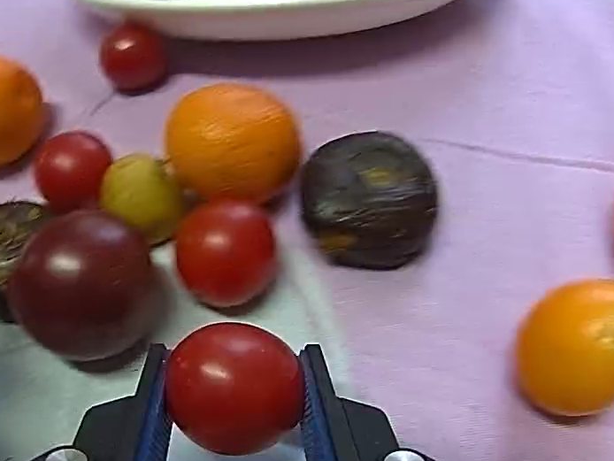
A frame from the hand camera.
If this photo were mirrored horizontally, would the dark wrinkled fruit near [368, 189] appear to the right or left of the red tomato near [231, 377]?
A: left
B: right
-> A: left
Turn the image upside down: which of the red tomato near [231, 377] or the dark wrinkled fruit near [368, 189] would now appear higher?
A: the red tomato
B: the dark wrinkled fruit
-> A: the red tomato
Suppose the lens is sharp at the distance of the dark wrinkled fruit near [368, 189]. Is the red tomato near [231, 377] blurry from being in front of the focus or behind the focus?
A: behind the focus
B: in front of the focus
-> B: in front of the focus
Quick one: tapping the dark wrinkled fruit near [368, 189] to move it nearer the red tomato near [231, 377]. left or right side, as seen in the image?
A: left
B: right
-> B: right
